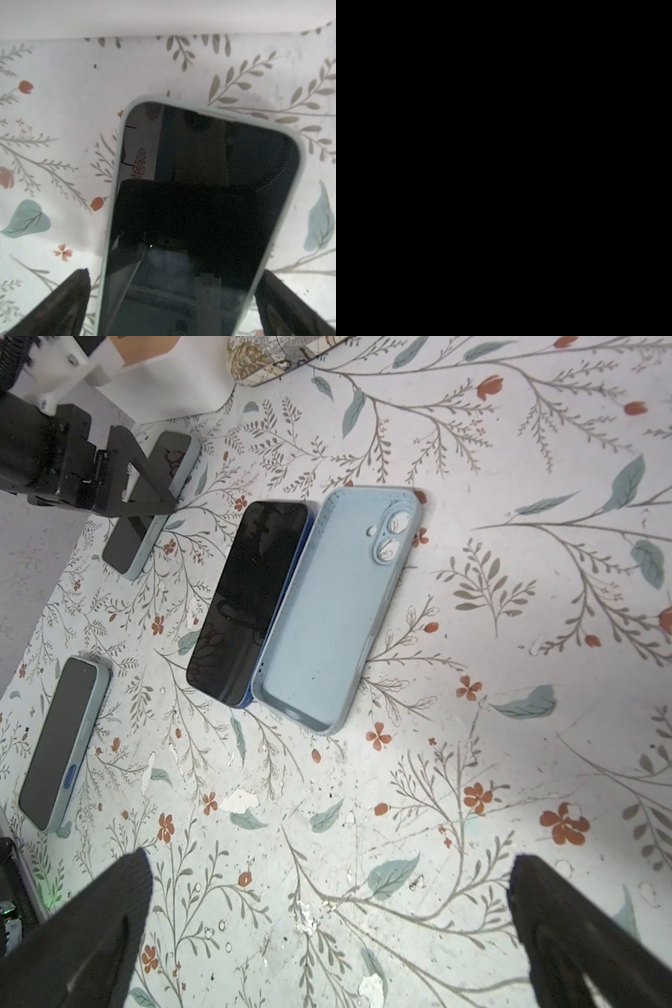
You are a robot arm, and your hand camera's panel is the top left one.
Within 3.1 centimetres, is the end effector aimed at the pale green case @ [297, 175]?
Nope
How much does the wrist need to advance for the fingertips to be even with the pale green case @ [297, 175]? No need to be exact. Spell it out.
One centimetre
